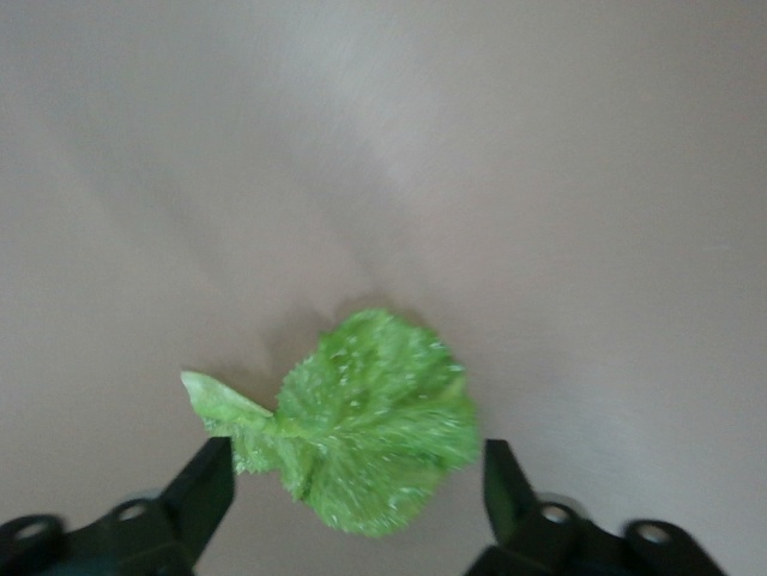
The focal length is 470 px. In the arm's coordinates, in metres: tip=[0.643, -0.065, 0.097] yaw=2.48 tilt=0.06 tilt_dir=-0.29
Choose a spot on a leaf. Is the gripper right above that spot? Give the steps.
Leaf: pixel (366, 413)
Spot straight below the gripper: (378, 387)
Gap right in the picture: about -0.008 m
Gap up in the picture: about -0.016 m
Picture right, in the arm's axes = (cos(yaw), sin(yaw)) = (cos(2.48), sin(2.48)) = (-0.789, 0.614)
Picture up, in the arm's axes = (-sin(yaw), cos(yaw)) = (-0.614, -0.789)
Move = gap right * picture right + gap up * picture up = -0.008 * (-0.789, 0.614) + (-0.016) * (-0.614, -0.789) = (0.016, 0.008) m
Goal = tip + move = (0.643, -0.065) + (0.016, 0.008) = (0.659, -0.057) m
Distance to move = sqrt(0.016^2 + 0.008^2) = 0.018 m
Lined up (within 0.02 m)? 0.018 < 0.02, so yes
